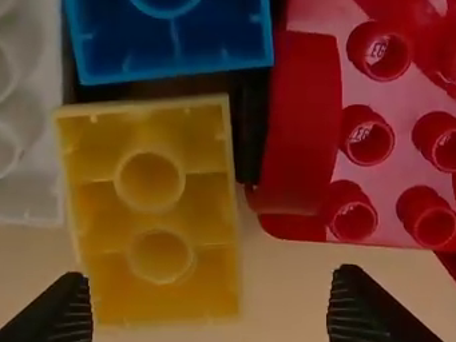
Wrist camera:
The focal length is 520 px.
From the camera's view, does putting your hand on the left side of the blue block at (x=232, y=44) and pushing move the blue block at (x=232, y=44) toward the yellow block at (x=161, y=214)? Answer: no
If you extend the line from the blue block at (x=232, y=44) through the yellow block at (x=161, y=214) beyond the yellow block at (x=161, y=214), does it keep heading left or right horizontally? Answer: left
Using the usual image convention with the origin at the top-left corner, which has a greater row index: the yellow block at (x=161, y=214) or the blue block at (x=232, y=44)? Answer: the yellow block
